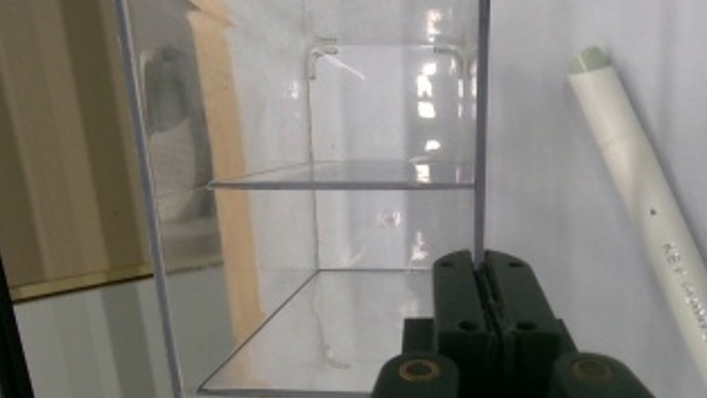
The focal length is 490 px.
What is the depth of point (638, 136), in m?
0.144
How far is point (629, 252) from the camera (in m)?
0.155
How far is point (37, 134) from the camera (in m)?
1.057
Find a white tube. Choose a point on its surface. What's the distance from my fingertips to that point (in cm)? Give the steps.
Where the fingertips would meet: at (472, 292), depth ≈ 11.2 cm
White tube: at (678, 263), depth ≈ 14.3 cm
Forward = object depth - fingertip depth = 14.3 - 11.2 = 3.1 cm
Right of the fingertips ≈ 6.4 cm
Down from the fingertips ≈ -0.7 cm
Distance = √(forward² + right² + down²) = √(3.1² + 6.4² + (-0.7)²) = 7.1 cm
